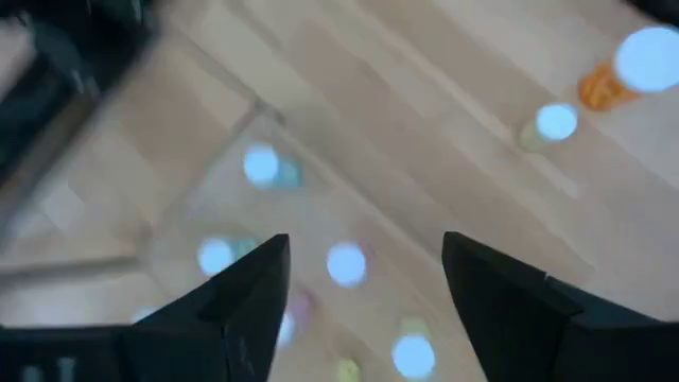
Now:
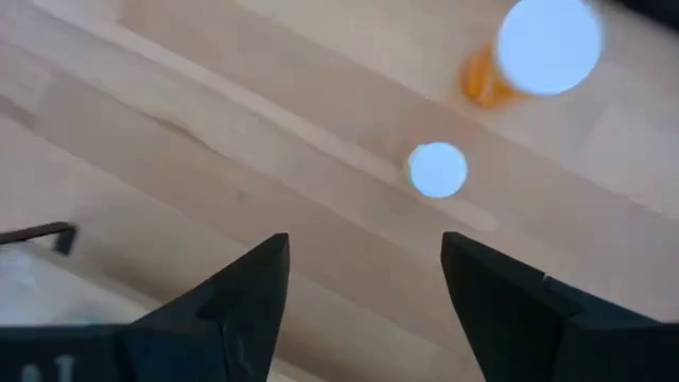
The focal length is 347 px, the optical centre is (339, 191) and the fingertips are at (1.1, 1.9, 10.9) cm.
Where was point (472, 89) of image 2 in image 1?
[585, 94]
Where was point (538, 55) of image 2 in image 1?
[650, 64]
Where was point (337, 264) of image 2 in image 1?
[450, 190]
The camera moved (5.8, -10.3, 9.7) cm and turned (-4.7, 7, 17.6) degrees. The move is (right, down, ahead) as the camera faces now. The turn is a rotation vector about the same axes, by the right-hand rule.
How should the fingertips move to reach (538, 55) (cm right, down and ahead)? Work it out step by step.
Same point in image 1: (650, 64)
Lens distortion: small
With the camera's turn undone = (650, 64) rotated by (4.7, -7, -17.6) degrees = (540, -35)
Shift in y = -35 − 55 = -90 px
Pixels from centre = -35 − 191 = -226 px
Depth = (focal length × move down − pixels from centre × move ahead) ÷ shift = (347 × (-10.3) − (-226) × 9.7) ÷ (-90) = (-3574.1 − (-2192.2)) ÷ (-90) = -1381.9 ÷ (-90) = 15.4 cm
Right of the camera = (x − centre x) × depth ÷ focal length = (538 − 339) × 15.4 ÷ 347 = 8.8 cm
Down from the camera = (y − centre y) × depth ÷ focal length = (55 − 191) × 15.4 ÷ 347 = -6.0 cm
From the fingertips = (right, down, depth) − fingertips = (8.8, -6.0, 15.4) − (1.1, 1.9, 10.9) = (7.7, -7.9, 4.5) cm
Between the fingers? no
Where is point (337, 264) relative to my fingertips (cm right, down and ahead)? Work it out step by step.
Same point in image 1: (450, 190)
Lens distortion: small
With the camera's turn undone = (450, 190) rotated by (4.7, -7, -17.6) degrees = (396, 136)
Shift in y = 136 − 264 = -128 px
Pixels from centre = 136 − 191 = -55 px
Depth = (focal length × move down − pixels from centre × move ahead) ÷ shift = (347 × (-10.3) − (-55) × 9.7) ÷ (-128) = (-3574.1 − (-533.5)) ÷ (-128) = -3040.6 ÷ (-128) = 23.8 cm
Right of the camera = (x − centre x) × depth ÷ focal length = (337 − 339) × 23.8 ÷ 347 = -0.1 cm
Down from the camera = (y − centre y) × depth ÷ focal length = (264 − 191) × 23.8 ÷ 347 = 5.0 cm
From the fingertips = (right, down, depth) − fingertips = (-0.1, 5.0, 23.8) − (1.1, 1.9, 10.9) = (-1.2, 3.1, 12.9) cm
Between the fingers? no
